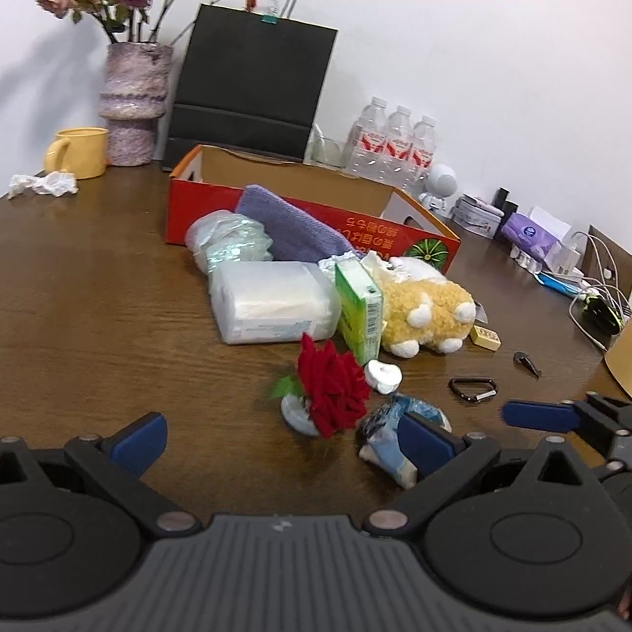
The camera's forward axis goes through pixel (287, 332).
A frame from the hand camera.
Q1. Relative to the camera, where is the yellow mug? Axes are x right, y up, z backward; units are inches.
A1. -12.6, 10.9, -18.3

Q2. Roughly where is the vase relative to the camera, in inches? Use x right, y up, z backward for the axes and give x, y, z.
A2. -10.4, 15.3, -20.0

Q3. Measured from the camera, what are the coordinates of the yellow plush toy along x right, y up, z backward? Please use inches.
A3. 4.3, 0.4, -10.5

